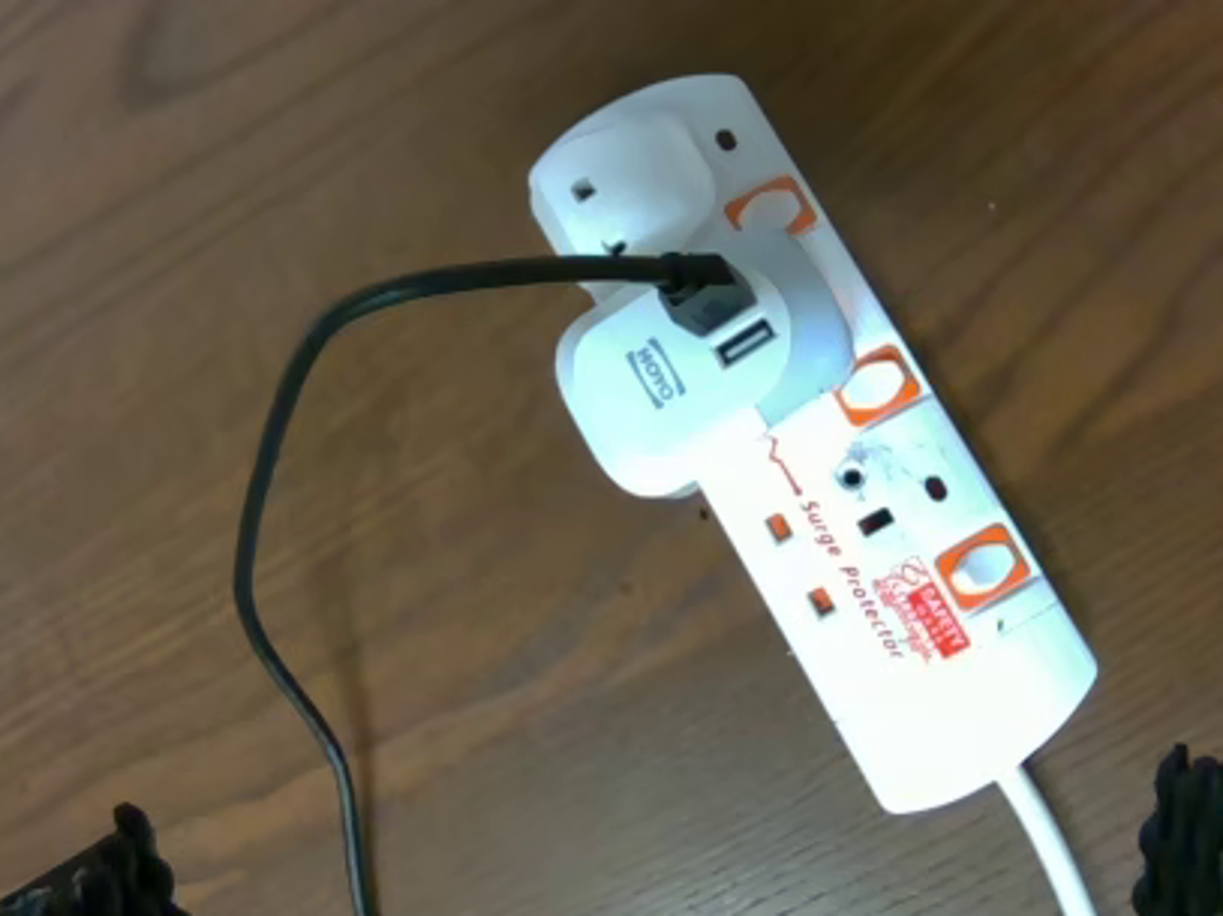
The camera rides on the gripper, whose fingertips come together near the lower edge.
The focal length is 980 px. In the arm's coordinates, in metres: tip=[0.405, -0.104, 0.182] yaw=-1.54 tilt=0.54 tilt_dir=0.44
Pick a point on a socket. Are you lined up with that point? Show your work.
Socket: at (836, 467)
Spot straight below the gripper: (788, 699)
Offset right in the picture: about 0.015 m
Offset up in the picture: about 0.064 m
Picture right, in the arm's axes = (cos(yaw), sin(yaw)) = (cos(-1.54), sin(-1.54)) = (0.031, -1.000)
Picture up, in the arm's axes = (-sin(yaw), cos(yaw)) = (1.000, 0.031)
Move = offset right * picture right + offset up * picture up = 0.015 * (0.031, -1.000) + 0.064 * (1.000, 0.031) = (0.064, -0.013) m
New position = tip + move = (0.405, -0.104) + (0.064, -0.013) = (0.469, -0.117) m
Distance to move = sqrt(0.064^2 + (-0.013)^2) = 0.065 m
Lined up (within 0.02 m)? 0.065 >= 0.02, so no
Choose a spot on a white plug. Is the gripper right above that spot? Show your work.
White plug: at (671, 379)
Spot straight below the gripper: (788, 699)
Offset right in the picture: about -0.021 m
Offset up in the picture: about 0.080 m
Picture right, in the arm's axes = (cos(yaw), sin(yaw)) = (cos(-1.54), sin(-1.54)) = (0.031, -1.000)
Picture up, in the arm's axes = (-sin(yaw), cos(yaw)) = (1.000, 0.031)
Move = offset right * picture right + offset up * picture up = -0.021 * (0.031, -1.000) + 0.080 * (1.000, 0.031) = (0.079, 0.023) m
New position = tip + move = (0.405, -0.104) + (0.079, 0.023) = (0.484, -0.081) m
Distance to move = sqrt(0.079^2 + 0.023^2) = 0.082 m
Lined up (within 0.02 m)? 0.082 >= 0.02, so no
